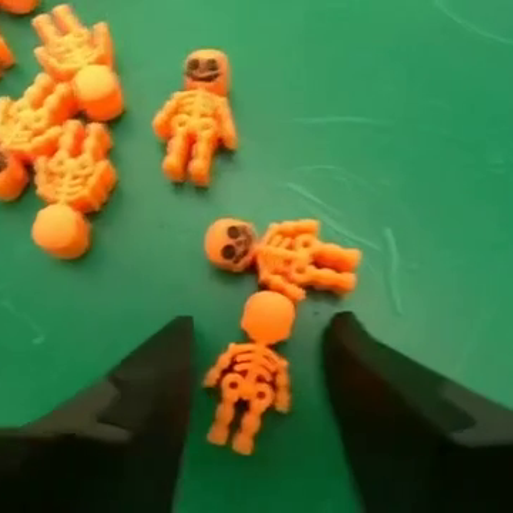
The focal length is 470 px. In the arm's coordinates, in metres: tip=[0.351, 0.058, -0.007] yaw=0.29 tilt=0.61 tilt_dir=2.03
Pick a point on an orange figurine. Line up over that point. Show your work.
Orange figurine: at (191, 123)
Spot straight below the gripper: (256, 337)
Gap right in the picture ≈ -0.015 m
Gap up in the picture ≈ 0.051 m
Picture right, in the arm's axes = (cos(yaw), sin(yaw)) = (cos(0.29), sin(0.29)) = (0.958, 0.286)
Picture up, in the arm's axes = (-sin(yaw), cos(yaw)) = (-0.286, 0.958)
Move = gap right × picture right + gap up × picture up = -0.015 × (0.958, 0.286) + 0.051 × (-0.286, 0.958) = (-0.029, 0.045) m
New position = tip + move = (0.351, 0.058) + (-0.029, 0.045) = (0.322, 0.103) m
Distance to move = √((-0.029)² + 0.045²) = 0.054 m
Lined up before the move (within 0.02 m)? 0.054 ≥ 0.02, so no
